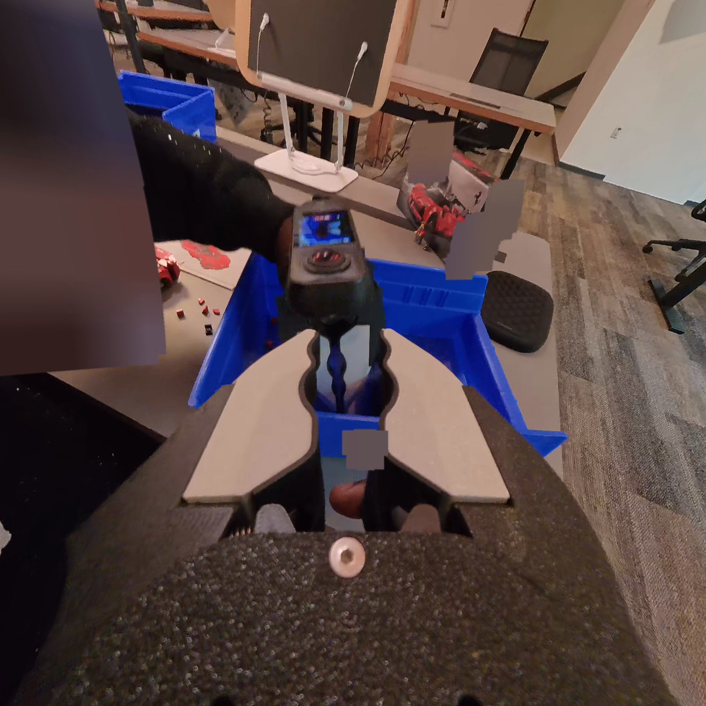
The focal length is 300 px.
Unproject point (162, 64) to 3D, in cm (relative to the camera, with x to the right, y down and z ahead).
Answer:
(-128.5, -194.6, 199.6)

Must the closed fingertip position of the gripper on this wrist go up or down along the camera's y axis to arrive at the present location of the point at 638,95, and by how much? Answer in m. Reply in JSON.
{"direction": "up", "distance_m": 2.664}

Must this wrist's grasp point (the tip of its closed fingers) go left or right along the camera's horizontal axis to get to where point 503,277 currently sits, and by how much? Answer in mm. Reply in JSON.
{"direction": "right", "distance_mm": 270}

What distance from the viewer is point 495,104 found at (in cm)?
148.6

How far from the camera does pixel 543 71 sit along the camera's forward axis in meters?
4.127

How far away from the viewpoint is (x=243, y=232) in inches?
10.78

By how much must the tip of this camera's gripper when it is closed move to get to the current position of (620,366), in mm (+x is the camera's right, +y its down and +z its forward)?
(1365, 75, 1362)

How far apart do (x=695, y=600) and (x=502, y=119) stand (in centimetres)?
192.1

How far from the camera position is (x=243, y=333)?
295 millimetres

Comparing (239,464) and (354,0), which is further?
(354,0)

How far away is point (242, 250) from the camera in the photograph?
489 mm

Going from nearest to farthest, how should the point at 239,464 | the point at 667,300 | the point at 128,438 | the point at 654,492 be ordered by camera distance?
the point at 239,464 < the point at 128,438 < the point at 654,492 < the point at 667,300

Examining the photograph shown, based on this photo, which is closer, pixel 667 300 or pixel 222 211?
pixel 222 211

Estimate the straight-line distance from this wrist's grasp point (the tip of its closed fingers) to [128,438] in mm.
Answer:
271

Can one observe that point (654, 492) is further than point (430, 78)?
No

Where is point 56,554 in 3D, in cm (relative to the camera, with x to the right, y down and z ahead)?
(-21.8, 14.8, 21.7)

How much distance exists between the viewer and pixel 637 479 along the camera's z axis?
43.77 inches

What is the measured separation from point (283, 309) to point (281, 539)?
20.6 centimetres

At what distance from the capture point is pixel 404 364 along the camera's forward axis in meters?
0.104

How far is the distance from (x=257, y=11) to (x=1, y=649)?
3.037ft

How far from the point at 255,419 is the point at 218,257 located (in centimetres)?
45.9

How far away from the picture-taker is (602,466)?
3.702 ft

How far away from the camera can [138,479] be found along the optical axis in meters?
0.066

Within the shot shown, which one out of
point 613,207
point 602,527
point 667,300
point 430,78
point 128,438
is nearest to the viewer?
point 128,438

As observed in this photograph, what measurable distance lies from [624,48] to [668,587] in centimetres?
463.2

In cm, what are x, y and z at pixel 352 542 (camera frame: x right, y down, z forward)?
(0.0, 3.3, 5.2)

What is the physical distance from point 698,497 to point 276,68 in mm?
1888
